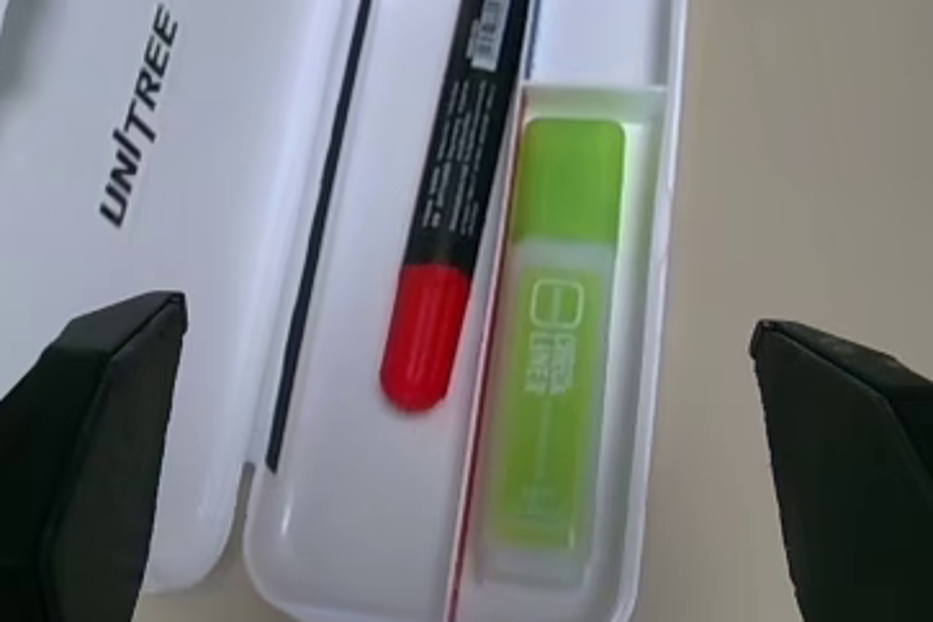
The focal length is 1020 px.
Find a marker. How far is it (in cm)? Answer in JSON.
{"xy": [453, 173], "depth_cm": 24.9}
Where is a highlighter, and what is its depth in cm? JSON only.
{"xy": [559, 343], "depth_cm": 23.3}
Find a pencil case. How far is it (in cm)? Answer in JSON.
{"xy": [42, 201], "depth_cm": 20.5}
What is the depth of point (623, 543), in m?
0.22
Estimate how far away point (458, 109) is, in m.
0.26
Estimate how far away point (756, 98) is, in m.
0.26
